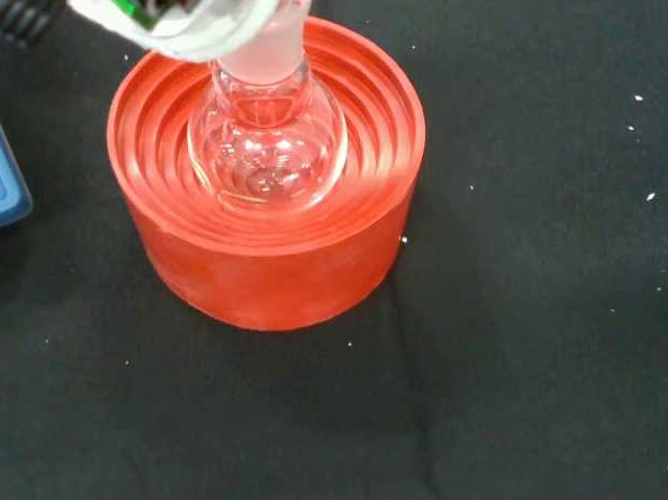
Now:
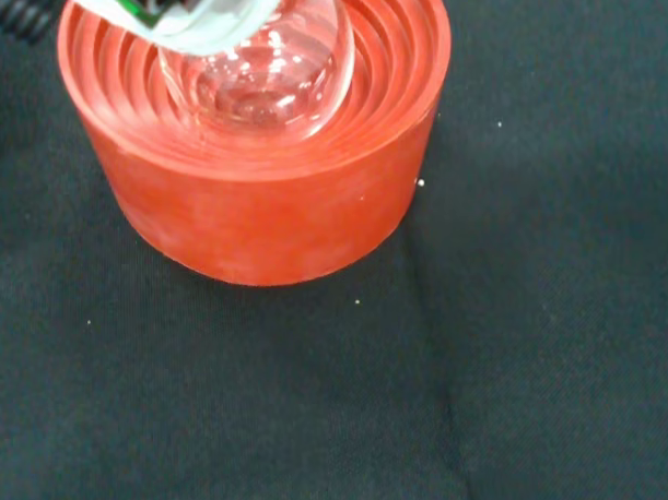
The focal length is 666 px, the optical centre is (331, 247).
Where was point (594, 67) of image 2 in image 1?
[554, 135]
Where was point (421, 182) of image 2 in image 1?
[404, 239]
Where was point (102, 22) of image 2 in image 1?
[140, 117]
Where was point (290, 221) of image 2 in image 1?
[294, 282]
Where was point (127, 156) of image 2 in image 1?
[164, 234]
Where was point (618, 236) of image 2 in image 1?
[570, 286]
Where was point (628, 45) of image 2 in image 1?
[584, 115]
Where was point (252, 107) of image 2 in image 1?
[263, 187]
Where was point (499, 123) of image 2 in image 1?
[471, 187]
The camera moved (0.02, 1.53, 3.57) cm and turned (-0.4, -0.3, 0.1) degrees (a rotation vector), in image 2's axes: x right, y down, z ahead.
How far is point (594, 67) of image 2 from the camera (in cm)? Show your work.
In image 1: (554, 135)
Lens distortion: small
Corrected for the turn = (554, 135) rotated by (0.4, 0.3, -0.1) degrees = (558, 130)
Disparity in y = 130 - 67 = 63 px
Pixels from centre = 130 - 247 = -117 px
Depth = (focal length × move down - pixels from centre × move ahead) / disparity = (666 × 1.53 - (-117) × 3.57) / 63 = (1018.98 - (-417.69)) / 63 = 1436.67 / 63 = 22.8 cm
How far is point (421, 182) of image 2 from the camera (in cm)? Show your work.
In image 1: (404, 239)
Lens distortion: small
Corrected for the turn = (404, 239) rotated by (0.4, 0.3, -0.1) degrees = (408, 234)
Disparity in y = 234 - 182 = 52 px
Pixels from centre = 234 - 247 = -13 px
Depth = (focal length × move down - pixels from centre × move ahead) / disparity = (666 × 1.53 - (-13) × 3.57) / 52 = (1018.98 - (-46.41)) / 52 = 1065.39 / 52 = 20.5 cm
